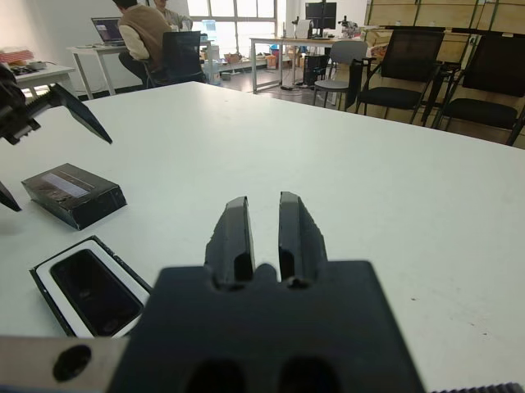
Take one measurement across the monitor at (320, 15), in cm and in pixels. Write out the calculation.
Physical size: about 39.5 cm
Edges: (305, 15), (335, 15)
Size in the image = 335 - 305 = 30 px
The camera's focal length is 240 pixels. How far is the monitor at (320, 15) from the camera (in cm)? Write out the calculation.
Depth = focal length * physical size / size in the image = 240 * 39.5 / 30 = 316.0 cm
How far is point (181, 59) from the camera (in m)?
2.103
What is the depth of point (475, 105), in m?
1.644
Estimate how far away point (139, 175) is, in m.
0.331
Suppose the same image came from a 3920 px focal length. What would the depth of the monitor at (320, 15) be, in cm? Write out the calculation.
Depth = focal length * physical size / size in the image = 3920 * 39.5 / 30 = 5161.3 cm
